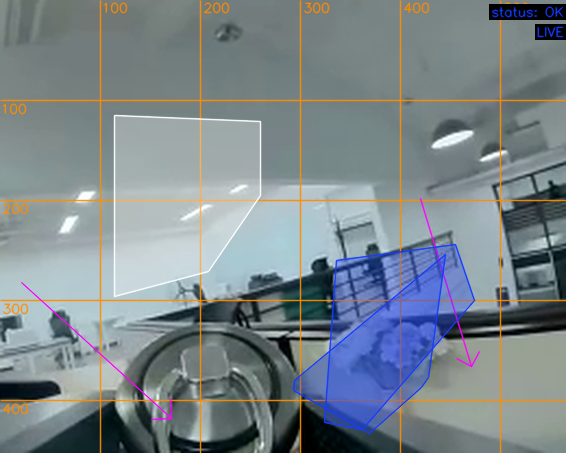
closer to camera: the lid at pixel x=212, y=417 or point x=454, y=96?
lid at pixel x=212, y=417
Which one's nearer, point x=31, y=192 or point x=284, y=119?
point x=31, y=192
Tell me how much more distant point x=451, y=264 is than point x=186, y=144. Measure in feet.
12.3
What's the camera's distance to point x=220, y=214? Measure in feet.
18.8
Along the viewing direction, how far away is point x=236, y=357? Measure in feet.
0.3
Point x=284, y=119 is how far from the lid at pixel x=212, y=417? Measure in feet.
12.6
